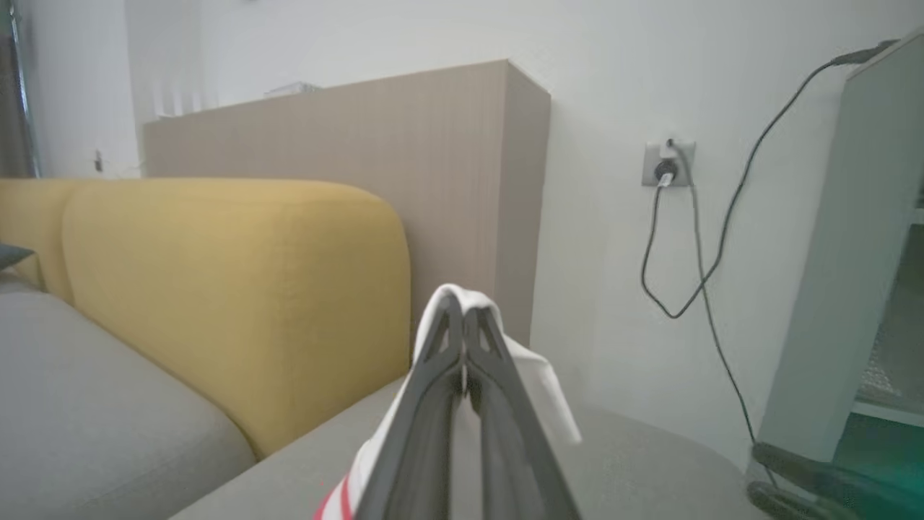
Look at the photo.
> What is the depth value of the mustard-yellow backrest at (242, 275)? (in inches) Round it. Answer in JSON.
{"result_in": 21}
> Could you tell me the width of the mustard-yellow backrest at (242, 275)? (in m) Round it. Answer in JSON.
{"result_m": 0.41}
